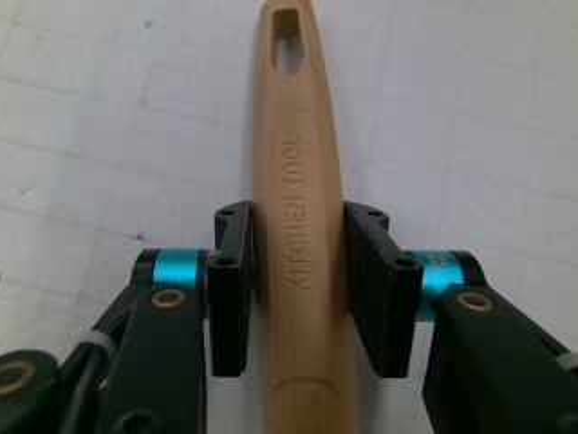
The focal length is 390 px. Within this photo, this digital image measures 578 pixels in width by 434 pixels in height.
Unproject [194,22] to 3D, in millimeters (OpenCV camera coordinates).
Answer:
(-30, -62, 123)

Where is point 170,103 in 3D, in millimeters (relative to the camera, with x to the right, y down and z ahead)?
(-36, -34, 117)

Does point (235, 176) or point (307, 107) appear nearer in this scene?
point (307, 107)

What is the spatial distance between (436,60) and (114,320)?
4.69 inches

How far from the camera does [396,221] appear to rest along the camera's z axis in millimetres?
115

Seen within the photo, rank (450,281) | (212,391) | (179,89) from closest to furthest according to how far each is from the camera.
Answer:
(450,281), (212,391), (179,89)

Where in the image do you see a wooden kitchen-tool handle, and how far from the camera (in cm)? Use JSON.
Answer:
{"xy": [298, 181], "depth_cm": 8.7}

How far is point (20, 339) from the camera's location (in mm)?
100

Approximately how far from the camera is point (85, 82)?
116 mm

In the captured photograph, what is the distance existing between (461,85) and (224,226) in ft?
0.30

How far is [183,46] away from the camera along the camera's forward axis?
0.12 metres

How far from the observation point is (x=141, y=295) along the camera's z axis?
0.07 metres

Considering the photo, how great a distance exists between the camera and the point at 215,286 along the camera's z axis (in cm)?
6.9

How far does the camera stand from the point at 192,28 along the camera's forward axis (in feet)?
0.40

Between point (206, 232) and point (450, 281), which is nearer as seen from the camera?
point (450, 281)

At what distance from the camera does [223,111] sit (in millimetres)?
118

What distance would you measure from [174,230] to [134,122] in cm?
3.6

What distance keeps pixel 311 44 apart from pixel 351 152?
0.03m
